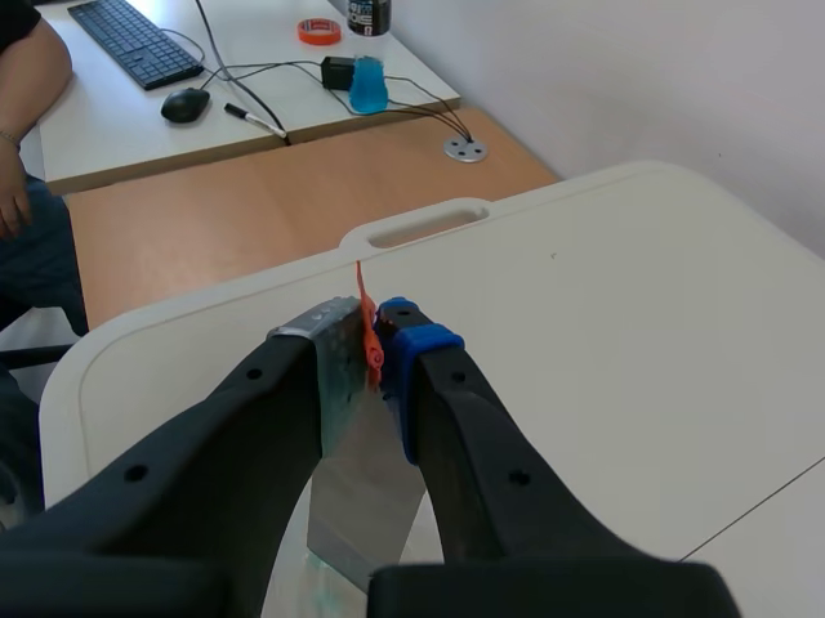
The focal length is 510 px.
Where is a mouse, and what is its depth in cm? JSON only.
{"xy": [184, 104], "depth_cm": 81.6}
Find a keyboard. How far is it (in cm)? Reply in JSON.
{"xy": [130, 39], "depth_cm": 96.3}
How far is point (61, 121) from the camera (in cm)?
79.8
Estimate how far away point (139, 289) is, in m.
0.627
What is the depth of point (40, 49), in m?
0.840
